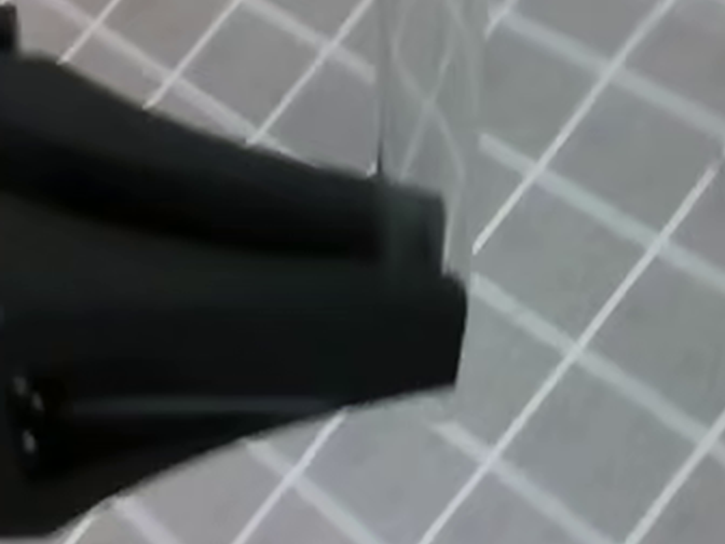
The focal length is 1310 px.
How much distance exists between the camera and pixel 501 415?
36.5cm

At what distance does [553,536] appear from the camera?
344mm

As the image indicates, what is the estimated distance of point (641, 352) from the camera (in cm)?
35.6

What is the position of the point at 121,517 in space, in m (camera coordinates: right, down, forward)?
(-0.072, 0.074, 0.399)

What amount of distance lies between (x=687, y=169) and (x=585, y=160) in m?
0.031

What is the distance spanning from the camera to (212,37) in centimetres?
47.0

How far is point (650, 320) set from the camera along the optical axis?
360 millimetres

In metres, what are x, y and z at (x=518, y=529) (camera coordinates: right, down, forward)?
(0.042, 0.070, 0.349)

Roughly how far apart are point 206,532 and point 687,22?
209mm

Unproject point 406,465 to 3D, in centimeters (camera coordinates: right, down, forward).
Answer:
(1.2, 5.5, 37.0)

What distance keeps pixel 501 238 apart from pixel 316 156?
7.4 centimetres

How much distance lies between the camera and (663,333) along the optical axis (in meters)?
0.356

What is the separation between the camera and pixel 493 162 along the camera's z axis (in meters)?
0.402

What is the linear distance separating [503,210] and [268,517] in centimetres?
11.4

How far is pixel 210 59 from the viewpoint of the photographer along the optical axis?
466 millimetres

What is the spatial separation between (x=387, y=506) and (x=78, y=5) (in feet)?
0.786

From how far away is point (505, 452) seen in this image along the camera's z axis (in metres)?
0.360
